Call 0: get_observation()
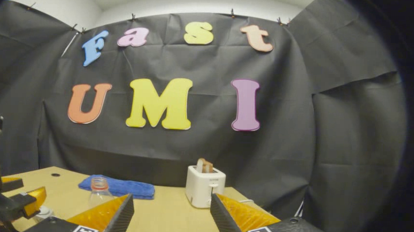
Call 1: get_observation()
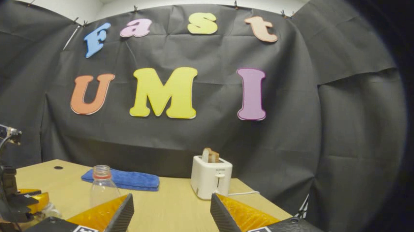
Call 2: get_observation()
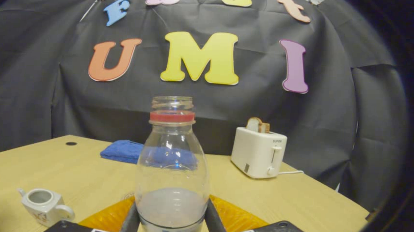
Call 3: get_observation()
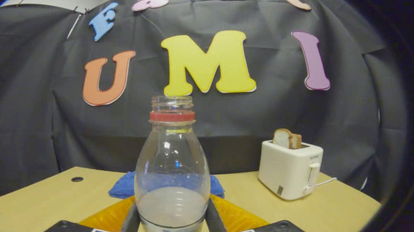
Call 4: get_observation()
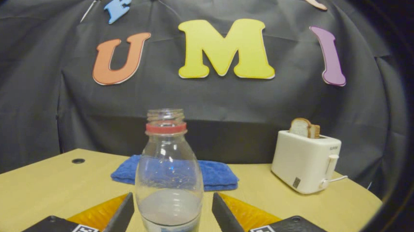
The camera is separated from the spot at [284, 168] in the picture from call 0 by 29.0 in.
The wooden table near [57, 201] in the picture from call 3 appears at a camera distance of 9.1 in.
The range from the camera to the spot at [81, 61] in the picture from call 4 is 26.9 in.
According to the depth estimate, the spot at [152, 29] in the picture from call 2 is 29.3 in from the camera.
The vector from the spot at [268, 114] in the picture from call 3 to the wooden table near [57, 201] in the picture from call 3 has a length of 32.3 in.
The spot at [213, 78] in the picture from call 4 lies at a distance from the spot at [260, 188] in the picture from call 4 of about 17.6 in.
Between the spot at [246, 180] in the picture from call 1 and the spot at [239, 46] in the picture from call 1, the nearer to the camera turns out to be the spot at [246, 180] in the picture from call 1.
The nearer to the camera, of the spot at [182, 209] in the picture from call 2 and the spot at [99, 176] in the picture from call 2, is the spot at [182, 209] in the picture from call 2.
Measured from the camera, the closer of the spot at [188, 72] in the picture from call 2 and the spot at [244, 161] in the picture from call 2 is the spot at [244, 161] in the picture from call 2.
